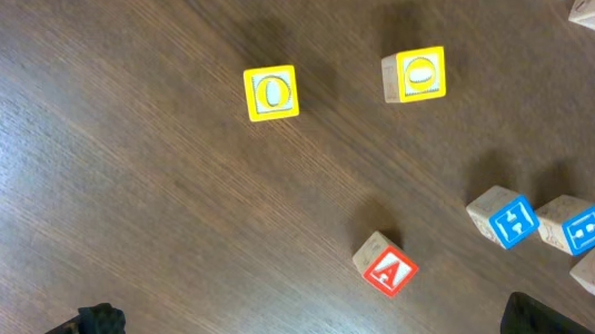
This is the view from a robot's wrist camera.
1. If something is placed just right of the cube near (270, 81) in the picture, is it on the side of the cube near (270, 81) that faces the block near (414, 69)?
yes
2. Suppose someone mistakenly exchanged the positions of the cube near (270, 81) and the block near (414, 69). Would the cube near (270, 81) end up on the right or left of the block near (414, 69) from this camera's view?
right
